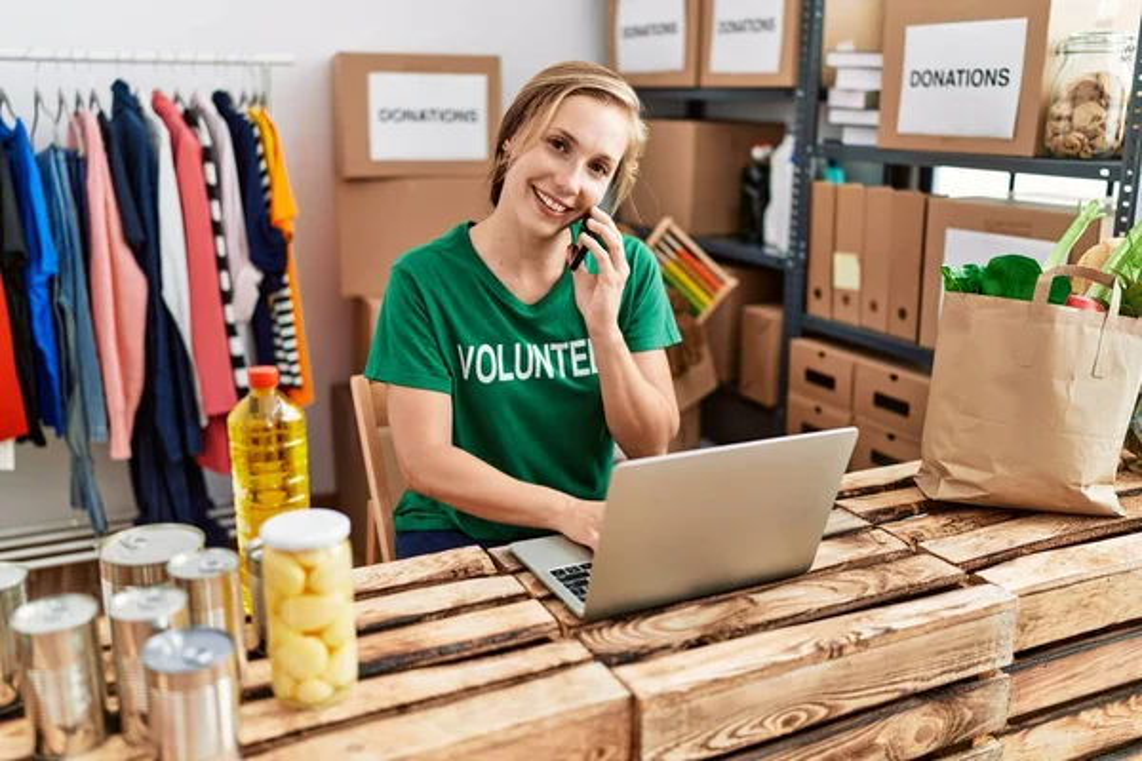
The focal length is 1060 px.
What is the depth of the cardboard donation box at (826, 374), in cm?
302.0
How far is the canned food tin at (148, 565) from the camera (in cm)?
101.8
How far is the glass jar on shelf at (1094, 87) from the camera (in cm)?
219.7
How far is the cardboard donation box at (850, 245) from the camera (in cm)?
290.2
